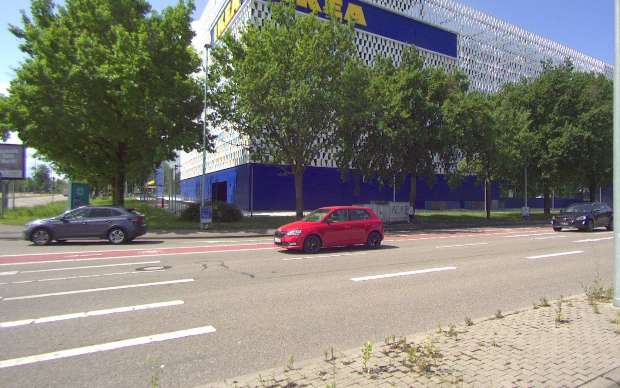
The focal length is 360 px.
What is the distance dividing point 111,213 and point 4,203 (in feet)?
70.8

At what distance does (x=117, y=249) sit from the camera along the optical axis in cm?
1187

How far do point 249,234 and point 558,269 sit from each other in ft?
46.1

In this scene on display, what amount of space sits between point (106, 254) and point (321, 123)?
1802cm

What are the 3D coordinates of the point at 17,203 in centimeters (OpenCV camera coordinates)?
(-2477, 77, 3190)

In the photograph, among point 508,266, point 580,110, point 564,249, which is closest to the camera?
point 508,266

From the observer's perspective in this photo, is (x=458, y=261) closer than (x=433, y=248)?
Yes

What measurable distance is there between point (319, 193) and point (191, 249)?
99.2 feet

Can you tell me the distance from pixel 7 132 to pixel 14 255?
51.2 ft

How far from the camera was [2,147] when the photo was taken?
30267 mm

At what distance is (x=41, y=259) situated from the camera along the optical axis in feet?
32.2

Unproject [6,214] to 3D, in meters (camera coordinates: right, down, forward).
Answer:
(-19.17, 1.26, 23.87)

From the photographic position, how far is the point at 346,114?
24056 millimetres

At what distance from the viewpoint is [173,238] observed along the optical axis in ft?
53.1

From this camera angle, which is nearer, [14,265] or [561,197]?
[14,265]

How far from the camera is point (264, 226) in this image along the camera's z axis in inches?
839

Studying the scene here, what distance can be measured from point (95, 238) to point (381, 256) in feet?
39.7

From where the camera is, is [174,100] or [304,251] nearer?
[304,251]

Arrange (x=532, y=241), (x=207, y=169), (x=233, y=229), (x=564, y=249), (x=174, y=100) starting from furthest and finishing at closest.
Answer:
(x=207, y=169), (x=174, y=100), (x=233, y=229), (x=532, y=241), (x=564, y=249)

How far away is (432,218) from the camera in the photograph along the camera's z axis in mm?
29830

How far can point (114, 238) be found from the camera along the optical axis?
1567cm

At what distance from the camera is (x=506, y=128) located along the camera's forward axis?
37758 millimetres

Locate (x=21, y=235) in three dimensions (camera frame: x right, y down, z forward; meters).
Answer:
(-12.74, 1.75, 16.65)
